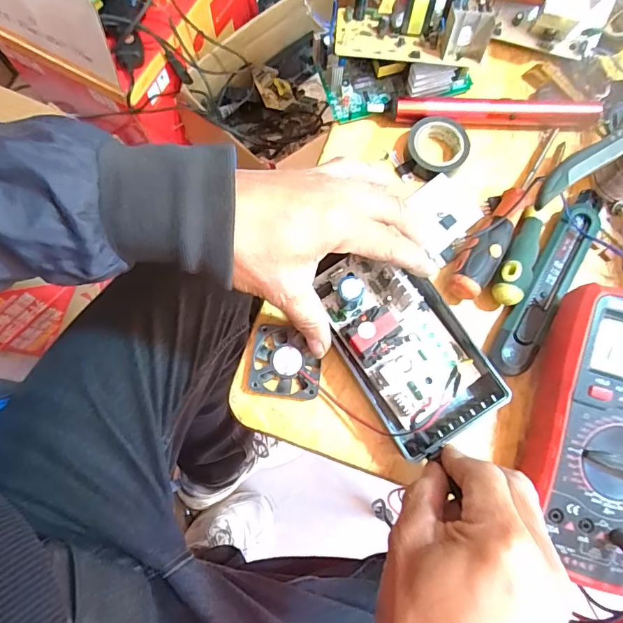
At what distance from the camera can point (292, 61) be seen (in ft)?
3.126

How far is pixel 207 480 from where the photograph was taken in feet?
2.215

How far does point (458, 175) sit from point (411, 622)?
30.4 cm

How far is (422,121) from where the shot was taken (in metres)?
0.363

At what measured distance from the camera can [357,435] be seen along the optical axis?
12.83 inches

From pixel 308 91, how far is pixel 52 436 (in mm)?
880

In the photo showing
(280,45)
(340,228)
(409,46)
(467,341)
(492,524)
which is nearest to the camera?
(492,524)

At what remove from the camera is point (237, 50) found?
0.845 m

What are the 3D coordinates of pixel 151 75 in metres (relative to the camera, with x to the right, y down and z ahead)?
(-0.263, -0.388, 0.746)

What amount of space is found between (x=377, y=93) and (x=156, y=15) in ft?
1.842

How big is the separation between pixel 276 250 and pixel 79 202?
0.104 metres

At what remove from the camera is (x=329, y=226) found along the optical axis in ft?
0.850

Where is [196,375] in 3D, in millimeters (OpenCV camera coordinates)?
(-114, 63, 450)

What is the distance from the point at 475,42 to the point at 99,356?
0.410 m

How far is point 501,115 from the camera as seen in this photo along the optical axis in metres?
0.371

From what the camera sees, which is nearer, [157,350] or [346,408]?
[346,408]

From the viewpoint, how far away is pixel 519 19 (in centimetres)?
38.6

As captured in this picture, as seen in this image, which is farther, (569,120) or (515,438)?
(569,120)

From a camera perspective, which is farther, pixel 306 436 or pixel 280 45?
pixel 280 45

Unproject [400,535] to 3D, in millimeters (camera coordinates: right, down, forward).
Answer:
(46, 117, 236)

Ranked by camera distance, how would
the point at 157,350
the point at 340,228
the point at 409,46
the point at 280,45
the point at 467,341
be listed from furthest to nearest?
1. the point at 280,45
2. the point at 157,350
3. the point at 409,46
4. the point at 467,341
5. the point at 340,228

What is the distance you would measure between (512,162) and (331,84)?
0.542ft

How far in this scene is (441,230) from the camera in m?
0.345
